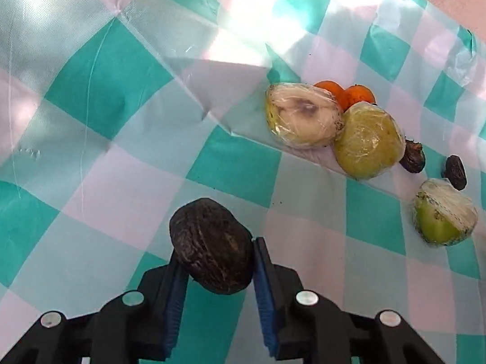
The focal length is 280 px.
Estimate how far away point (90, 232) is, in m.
0.141
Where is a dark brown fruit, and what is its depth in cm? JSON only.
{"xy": [214, 247], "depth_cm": 9.7}
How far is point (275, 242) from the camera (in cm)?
16.4
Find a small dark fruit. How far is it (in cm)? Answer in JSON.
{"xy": [414, 160], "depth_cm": 24.7}
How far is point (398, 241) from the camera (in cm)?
18.4
